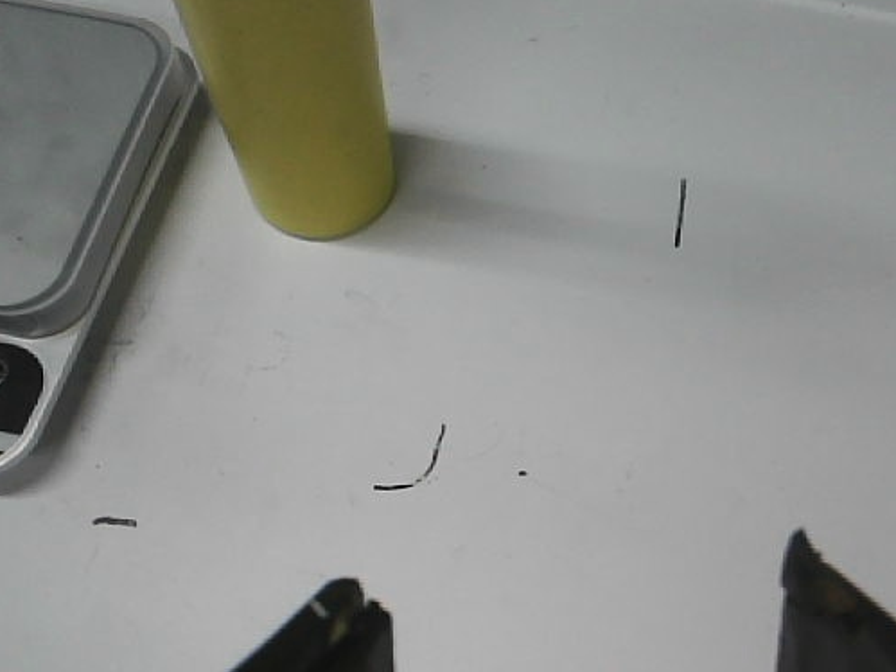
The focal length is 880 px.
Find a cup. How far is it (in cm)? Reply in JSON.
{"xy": [284, 51], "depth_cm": 28.7}
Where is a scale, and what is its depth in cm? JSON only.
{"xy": [96, 90], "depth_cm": 35.8}
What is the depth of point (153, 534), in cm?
32.2
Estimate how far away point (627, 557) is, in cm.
33.4
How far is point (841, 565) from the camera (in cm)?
33.9
